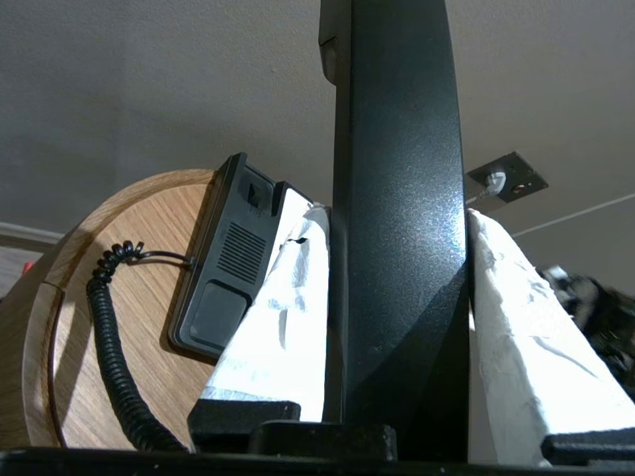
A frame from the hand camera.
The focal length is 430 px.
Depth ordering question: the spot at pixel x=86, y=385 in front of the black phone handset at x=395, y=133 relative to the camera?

No.

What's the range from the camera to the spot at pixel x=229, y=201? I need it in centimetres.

Roughly 43.8 cm.

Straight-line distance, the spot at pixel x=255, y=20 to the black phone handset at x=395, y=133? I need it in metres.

Roughly 0.366 m.

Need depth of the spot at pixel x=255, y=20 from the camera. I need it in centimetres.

Roughly 41.6 cm.

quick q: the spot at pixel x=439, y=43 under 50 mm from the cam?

No.

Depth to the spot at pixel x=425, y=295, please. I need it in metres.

Roughly 0.095 m.

